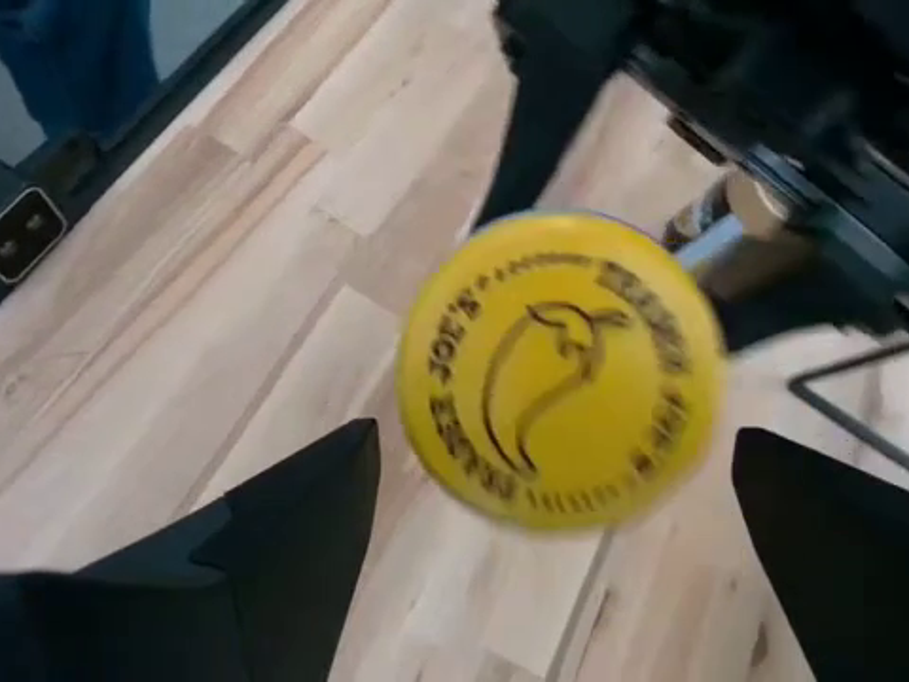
Query: Say whether the lid @ (561, 351) is less than 0.06 m from the pincer tips.
Result: Yes
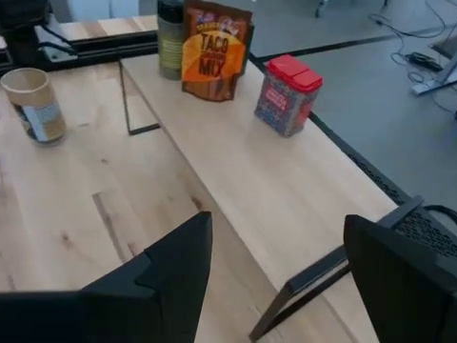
Query: Say whether the red-topped tin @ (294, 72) is less than 0.1 m from the pincer tips.
Result: No
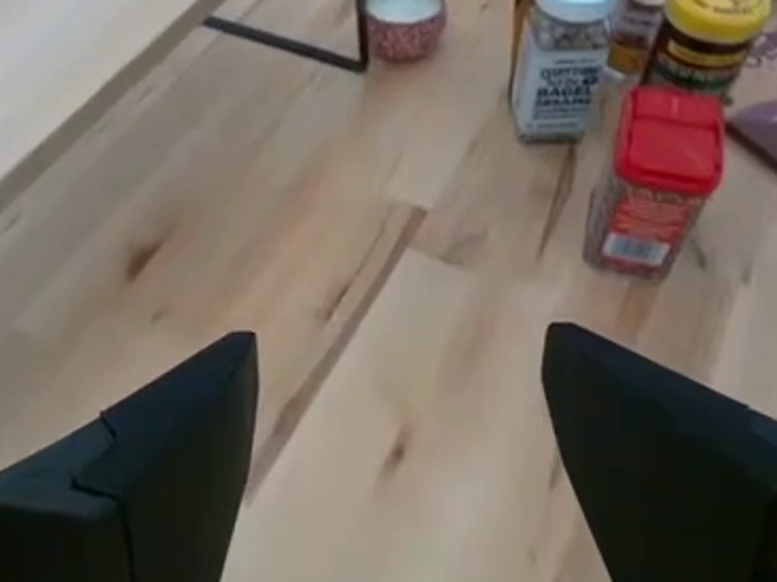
Query: Say whether the yellow-topped jar is less than 0.18 m from the pincer tips.
Result: No
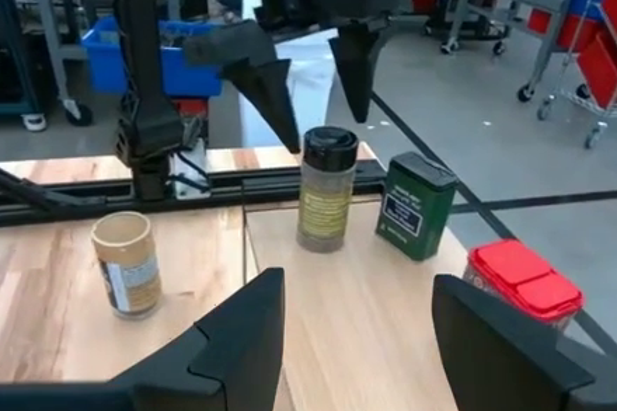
Query: Say whether the black-topped jar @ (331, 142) is less than 0.2 m from the pincer tips.
Result: No
